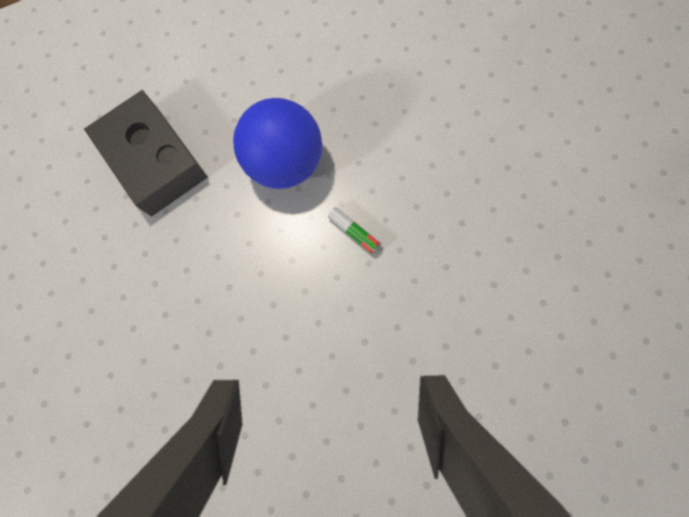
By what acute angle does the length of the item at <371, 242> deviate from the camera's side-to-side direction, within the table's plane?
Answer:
41 degrees
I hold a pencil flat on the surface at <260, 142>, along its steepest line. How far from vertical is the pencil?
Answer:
65 degrees
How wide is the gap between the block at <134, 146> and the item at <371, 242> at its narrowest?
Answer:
4 inches
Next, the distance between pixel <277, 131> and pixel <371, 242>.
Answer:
4 inches
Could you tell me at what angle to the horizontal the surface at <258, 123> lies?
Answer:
12 degrees
